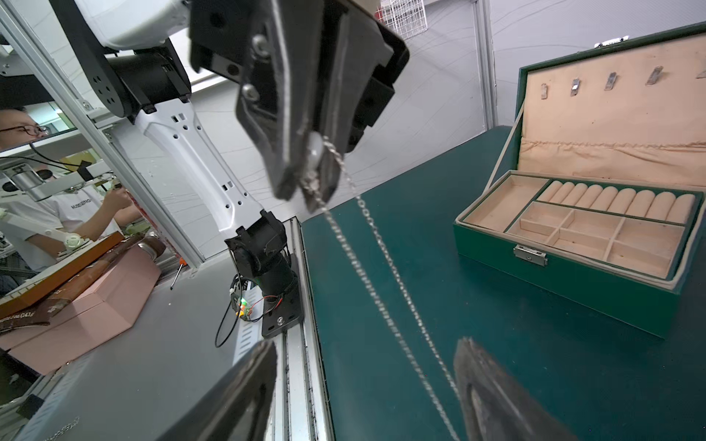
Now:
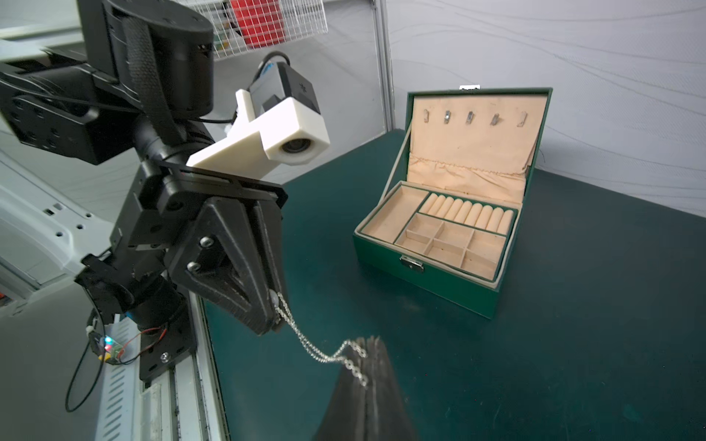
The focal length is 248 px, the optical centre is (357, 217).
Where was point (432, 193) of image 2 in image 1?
[555, 180]
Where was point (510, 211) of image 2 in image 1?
[688, 195]
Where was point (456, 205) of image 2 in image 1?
[593, 192]
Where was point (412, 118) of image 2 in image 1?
[524, 98]
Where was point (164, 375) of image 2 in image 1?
[278, 336]
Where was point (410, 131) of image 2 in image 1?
[523, 113]
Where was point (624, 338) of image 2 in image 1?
out of view
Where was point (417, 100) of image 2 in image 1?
[532, 76]
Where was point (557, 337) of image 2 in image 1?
out of view
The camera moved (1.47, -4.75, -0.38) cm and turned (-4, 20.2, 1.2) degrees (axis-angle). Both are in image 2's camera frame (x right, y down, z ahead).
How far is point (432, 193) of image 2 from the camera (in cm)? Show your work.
Same point in image 1: (555, 180)
Lens distortion: small
Corrected for the turn = (555, 180) rotated by (4, -20.2, -1.2) degrees = (440, 168)
Disparity in y = 168 - 193 = -25 px
Pixels from centre = 168 - 217 = -49 px
Depth = (focal length · move down - pixels from centre · move ahead) / disparity = (248 · (-4.75) - (-49) · (-0.38)) / (-25) = (-1178 - 18.62) / (-25) = -1196.62 / (-25) = 47.9 cm
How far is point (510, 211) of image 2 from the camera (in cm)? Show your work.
Same point in image 1: (688, 195)
Lens distortion: small
Corrected for the turn = (688, 195) rotated by (4, -20.2, -1.2) degrees = (519, 182)
Disparity in y = 182 - 211 = -29 px
Pixels from centre = 182 - 217 = -35 px
Depth = (focal length · move down - pixels from centre · move ahead) / disparity = (248 · (-4.75) - (-35) · (-0.38)) / (-29) = (-1178 - 13.3) / (-29) = -1191.3 / (-29) = 41.1 cm
